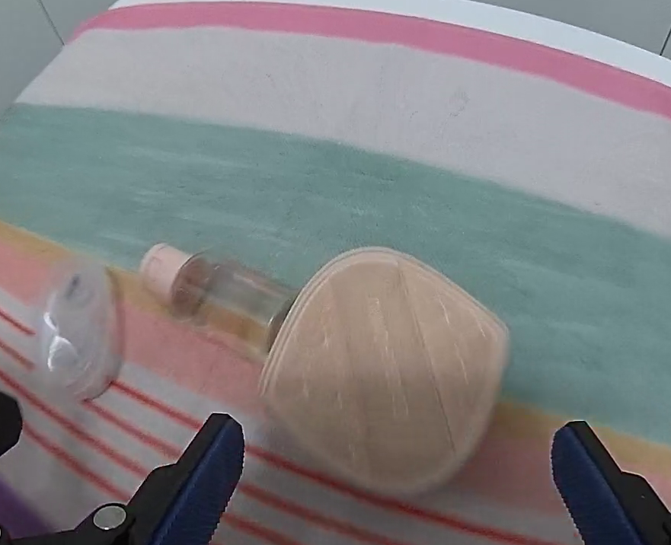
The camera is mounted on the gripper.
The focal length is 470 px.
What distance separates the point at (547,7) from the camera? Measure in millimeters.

The point at (547,7) sits about 771 mm away.

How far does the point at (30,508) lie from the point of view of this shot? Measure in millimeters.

The point at (30,508) sits about 143 mm away.

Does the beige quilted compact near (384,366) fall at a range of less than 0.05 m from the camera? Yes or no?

no

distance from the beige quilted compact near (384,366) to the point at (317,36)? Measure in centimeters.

Looks like 20.7 cm.

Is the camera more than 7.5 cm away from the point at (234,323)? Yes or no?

yes

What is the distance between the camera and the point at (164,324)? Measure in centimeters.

It's about 17.2 cm away.

